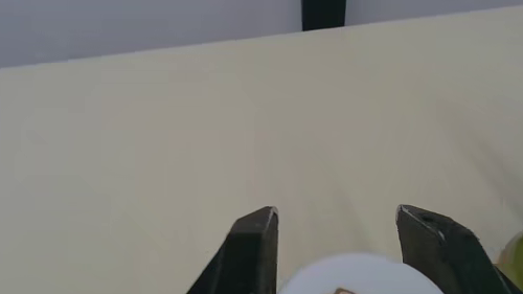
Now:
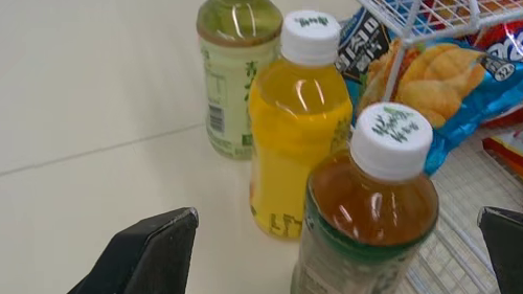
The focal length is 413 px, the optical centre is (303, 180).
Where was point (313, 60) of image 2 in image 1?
out of view
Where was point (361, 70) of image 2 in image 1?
out of view
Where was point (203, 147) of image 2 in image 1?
out of view
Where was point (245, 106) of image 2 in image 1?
out of view
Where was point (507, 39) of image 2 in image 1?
out of view
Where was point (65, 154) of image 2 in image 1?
out of view
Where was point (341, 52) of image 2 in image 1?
out of view
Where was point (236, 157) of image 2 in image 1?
out of view
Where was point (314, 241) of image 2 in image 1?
out of view
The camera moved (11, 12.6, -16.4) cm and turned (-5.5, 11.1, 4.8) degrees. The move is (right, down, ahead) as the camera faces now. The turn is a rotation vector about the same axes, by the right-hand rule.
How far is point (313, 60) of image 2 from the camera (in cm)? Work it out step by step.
In image 1: out of view, so can't triangulate
Estimated depth: about 20.6 cm
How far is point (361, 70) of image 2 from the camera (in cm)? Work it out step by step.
In image 1: out of view, so can't triangulate
Estimated depth: about 32.9 cm
